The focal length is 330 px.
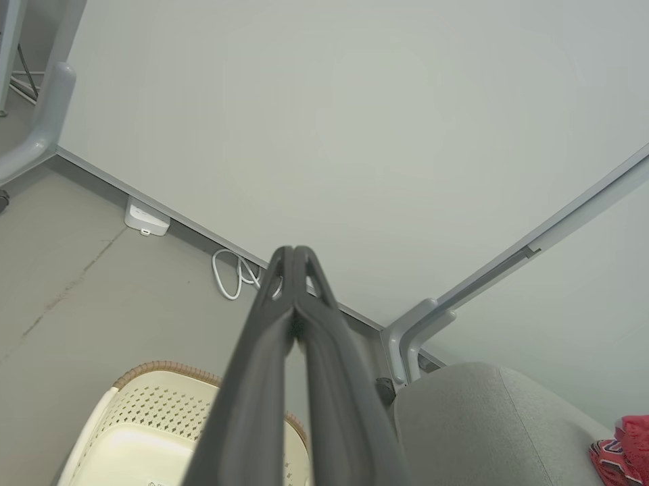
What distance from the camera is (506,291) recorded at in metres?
0.878

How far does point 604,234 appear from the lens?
2.543 ft

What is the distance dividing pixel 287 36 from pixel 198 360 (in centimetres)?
59.5

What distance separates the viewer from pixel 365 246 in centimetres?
78.0

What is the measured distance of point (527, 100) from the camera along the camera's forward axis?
0.597 meters

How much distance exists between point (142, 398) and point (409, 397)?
49.8 cm

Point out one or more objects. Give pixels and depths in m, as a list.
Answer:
- white partition (345,135): 0.624 m

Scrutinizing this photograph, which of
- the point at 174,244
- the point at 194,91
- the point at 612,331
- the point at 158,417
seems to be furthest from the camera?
the point at 612,331

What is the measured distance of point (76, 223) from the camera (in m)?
0.618

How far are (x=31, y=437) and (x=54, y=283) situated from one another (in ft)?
0.794

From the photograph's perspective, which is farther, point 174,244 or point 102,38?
point 174,244

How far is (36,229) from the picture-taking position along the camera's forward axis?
558 millimetres

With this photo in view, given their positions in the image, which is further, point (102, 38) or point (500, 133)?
point (500, 133)

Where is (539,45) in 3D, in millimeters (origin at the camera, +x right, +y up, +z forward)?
(359, 330, 544)

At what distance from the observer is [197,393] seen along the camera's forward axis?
1.454 feet

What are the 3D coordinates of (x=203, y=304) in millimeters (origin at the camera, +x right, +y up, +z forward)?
(-261, -132, 699)

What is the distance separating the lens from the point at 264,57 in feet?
1.767

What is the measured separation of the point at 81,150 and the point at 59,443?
20.63 inches
